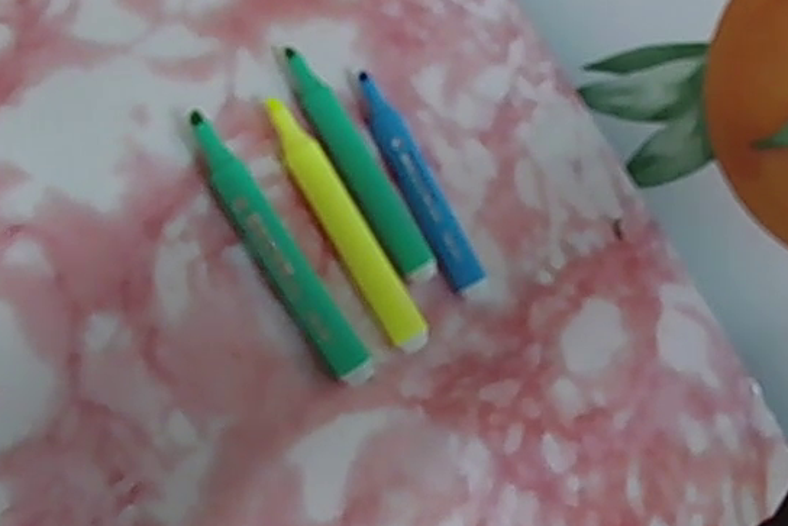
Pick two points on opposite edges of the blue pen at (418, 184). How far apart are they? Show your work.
Actual span: about 11.6 cm
Edges: (361, 73), (472, 286)
Apparent span = sqrt((472 - 361)^2 + (286 - 73)^2) = 240 px
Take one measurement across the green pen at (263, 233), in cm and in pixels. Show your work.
Actual span: about 12.0 cm
Edges: (190, 123), (360, 380)
Apparent span = sqrt((360 - 190)^2 + (380 - 123)^2) = 308 px
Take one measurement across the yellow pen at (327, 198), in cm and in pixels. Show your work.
Actual span: about 12.2 cm
Edges: (269, 100), (417, 348)
Apparent span = sqrt((417 - 269)^2 + (348 - 100)^2) = 289 px
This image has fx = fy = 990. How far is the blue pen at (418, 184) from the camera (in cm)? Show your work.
Depth = focal length * actual span / apparent span = 990 * 11.6 / 240 = 47.9 cm
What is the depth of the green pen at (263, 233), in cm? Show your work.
Depth = focal length * actual span / apparent span = 990 * 12.0 / 308 = 38.6 cm
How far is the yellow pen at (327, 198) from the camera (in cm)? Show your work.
Depth = focal length * actual span / apparent span = 990 * 12.2 / 289 = 41.8 cm
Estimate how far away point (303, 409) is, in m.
0.355
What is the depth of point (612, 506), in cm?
49.9
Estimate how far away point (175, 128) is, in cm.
35.8
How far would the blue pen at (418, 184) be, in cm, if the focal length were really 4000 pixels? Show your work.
Depth = focal length * actual span / apparent span = 4000 * 11.6 / 240 = 193.3 cm
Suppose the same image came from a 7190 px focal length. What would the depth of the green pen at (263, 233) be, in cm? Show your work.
Depth = focal length * actual span / apparent span = 7190 * 12.0 / 308 = 280.1 cm
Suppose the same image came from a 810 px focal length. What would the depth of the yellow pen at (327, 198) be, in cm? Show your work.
Depth = focal length * actual span / apparent span = 810 * 12.2 / 289 = 34.2 cm
